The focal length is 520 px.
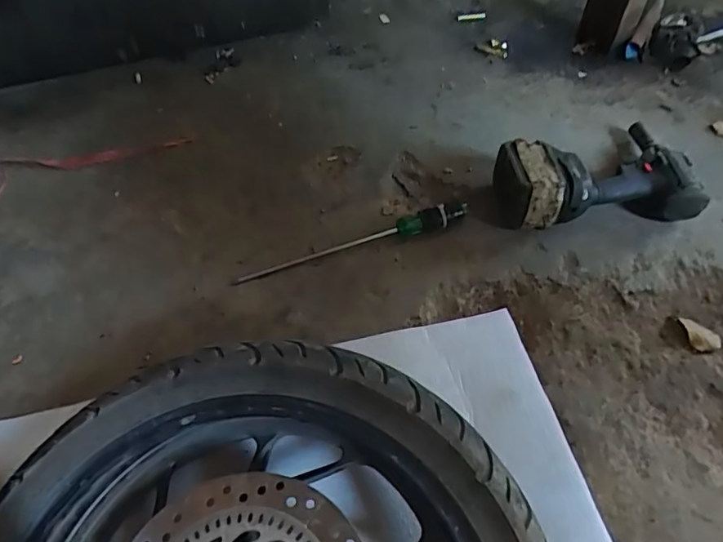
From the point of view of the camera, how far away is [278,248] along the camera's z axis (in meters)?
0.750

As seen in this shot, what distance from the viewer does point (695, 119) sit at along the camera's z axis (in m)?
0.864

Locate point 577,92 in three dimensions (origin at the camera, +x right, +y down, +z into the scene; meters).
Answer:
(0.378, -0.313, 0.918)

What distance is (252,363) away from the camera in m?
0.481

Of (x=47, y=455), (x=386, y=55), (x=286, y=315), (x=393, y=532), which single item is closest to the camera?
(x=47, y=455)

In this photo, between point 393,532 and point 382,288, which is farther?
point 382,288

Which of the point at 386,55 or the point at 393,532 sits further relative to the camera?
the point at 386,55

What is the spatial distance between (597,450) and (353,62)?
0.807 m

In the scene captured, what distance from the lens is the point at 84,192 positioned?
0.853 m

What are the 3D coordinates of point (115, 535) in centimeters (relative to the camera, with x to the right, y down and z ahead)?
(-23.3, 25.1, 49.7)

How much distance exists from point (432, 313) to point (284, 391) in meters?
0.271

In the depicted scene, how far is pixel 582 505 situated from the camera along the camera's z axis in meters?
0.523

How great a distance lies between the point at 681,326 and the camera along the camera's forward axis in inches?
25.74

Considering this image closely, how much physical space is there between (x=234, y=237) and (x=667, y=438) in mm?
605

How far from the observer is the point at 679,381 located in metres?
0.607

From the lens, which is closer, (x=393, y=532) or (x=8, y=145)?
(x=393, y=532)

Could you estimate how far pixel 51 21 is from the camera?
99.0 centimetres

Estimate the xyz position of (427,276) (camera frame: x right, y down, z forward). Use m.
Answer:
(0.089, 0.007, 0.704)

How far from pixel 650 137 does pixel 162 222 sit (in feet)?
2.483

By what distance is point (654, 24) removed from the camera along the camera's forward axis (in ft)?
3.251

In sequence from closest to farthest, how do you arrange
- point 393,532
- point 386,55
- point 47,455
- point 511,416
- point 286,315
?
point 47,455 → point 393,532 → point 511,416 → point 286,315 → point 386,55

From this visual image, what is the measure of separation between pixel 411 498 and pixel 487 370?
0.693 ft

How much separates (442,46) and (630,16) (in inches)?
12.84
